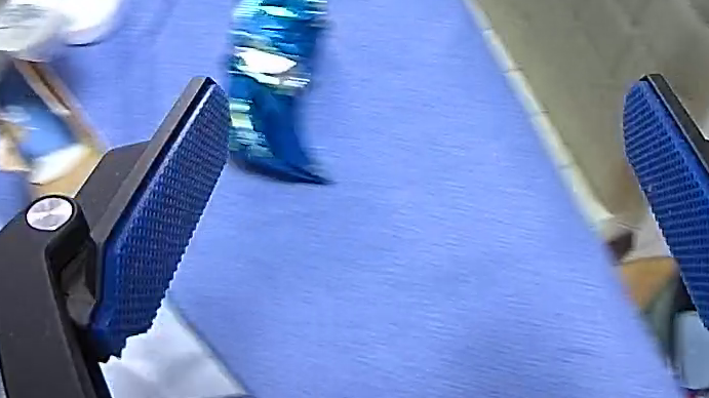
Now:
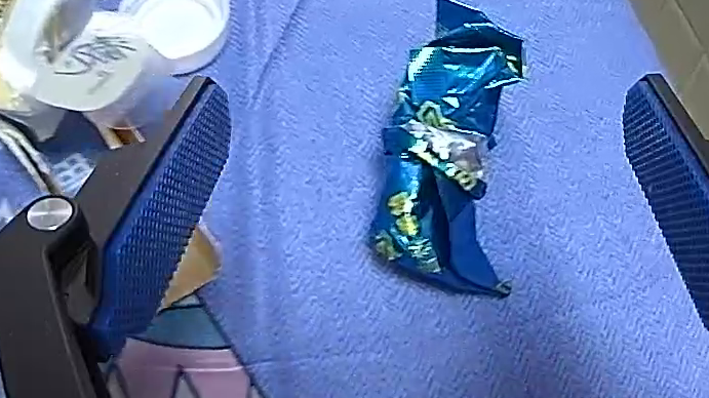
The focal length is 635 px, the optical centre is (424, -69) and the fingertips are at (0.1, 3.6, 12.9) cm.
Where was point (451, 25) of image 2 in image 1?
out of view
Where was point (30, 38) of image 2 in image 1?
out of view
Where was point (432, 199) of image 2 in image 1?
[259, 106]
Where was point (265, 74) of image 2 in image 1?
[153, 38]
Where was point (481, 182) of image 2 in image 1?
[300, 91]
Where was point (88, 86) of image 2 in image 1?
[16, 35]
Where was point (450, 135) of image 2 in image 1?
[272, 57]
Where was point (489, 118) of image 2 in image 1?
[307, 46]
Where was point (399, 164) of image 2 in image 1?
[232, 81]
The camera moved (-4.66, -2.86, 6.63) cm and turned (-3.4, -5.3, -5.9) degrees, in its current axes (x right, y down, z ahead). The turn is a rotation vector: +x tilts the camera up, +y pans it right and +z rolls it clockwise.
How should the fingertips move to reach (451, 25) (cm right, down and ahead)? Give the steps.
In image 1: out of view, so can't triangulate
Depth ≈ 19.0 cm
Right of the camera = (x − centre x) × depth ÷ focal length = (451 − 424) × 19.0 ÷ 635 = 0.8 cm
Down from the camera = (y − centre y) × depth ÷ focal length = (25 − (-69)) × 19.0 ÷ 635 = 2.8 cm
Offset = (right, down, depth) − fingertips = (0.8, 2.8, 19.0) − (0.1, 3.6, 12.9) = (0.7, -0.8, 6.1) cm
Would closing now pinch that exact spot? no
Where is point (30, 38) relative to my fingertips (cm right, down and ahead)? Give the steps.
In image 1: out of view, so can't triangulate
Depth ≈ 15.3 cm
Right of the camera ≈ -11.2 cm
Down from the camera ≈ 3.0 cm
Offset = (right, down, depth) − fingertips = (-11.2, 3.0, 15.3) − (0.1, 3.6, 12.9) = (-11.3, -0.6, 2.4) cm
Would closing now pinch that exact spot? no
